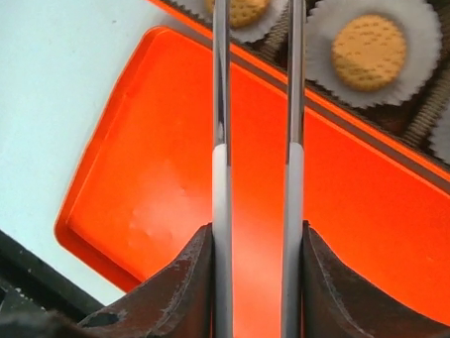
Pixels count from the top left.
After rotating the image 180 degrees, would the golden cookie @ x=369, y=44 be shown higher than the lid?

no

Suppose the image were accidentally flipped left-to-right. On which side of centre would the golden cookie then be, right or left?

left

